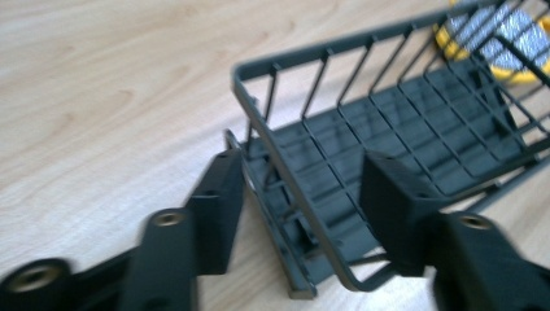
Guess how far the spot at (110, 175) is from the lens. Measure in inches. The depth is 7.3 in.
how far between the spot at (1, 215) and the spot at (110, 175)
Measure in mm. Estimated: 60 mm.
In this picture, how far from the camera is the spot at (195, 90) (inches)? Looks like 8.9 in.
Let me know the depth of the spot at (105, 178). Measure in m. 0.185 m.
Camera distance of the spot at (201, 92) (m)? 0.226 m from the camera.
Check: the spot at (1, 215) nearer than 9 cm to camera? Nope
